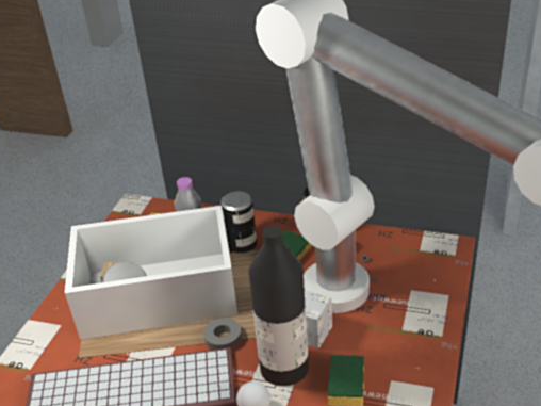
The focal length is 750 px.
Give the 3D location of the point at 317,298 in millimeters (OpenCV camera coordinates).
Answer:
(87, 176, 1358)

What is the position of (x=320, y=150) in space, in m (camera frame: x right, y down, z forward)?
(0.084, -0.088, 1.266)

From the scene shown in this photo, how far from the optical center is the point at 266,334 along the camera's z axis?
1.23 m

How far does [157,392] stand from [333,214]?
434 millimetres

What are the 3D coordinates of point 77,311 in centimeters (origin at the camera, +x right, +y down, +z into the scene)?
(-35.5, 20.0, 138.5)

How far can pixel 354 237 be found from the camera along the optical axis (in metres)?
1.38

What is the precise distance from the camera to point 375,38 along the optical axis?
1.14 metres

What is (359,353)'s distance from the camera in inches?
52.97

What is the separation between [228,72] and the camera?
1.80 meters

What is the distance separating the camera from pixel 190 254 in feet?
5.21

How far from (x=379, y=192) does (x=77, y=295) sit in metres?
0.82

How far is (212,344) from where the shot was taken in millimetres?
1366

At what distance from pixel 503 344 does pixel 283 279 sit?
1.51 metres

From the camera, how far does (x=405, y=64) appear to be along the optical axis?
112.0 cm

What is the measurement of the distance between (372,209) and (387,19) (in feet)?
1.54

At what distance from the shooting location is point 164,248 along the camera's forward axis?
1569 mm
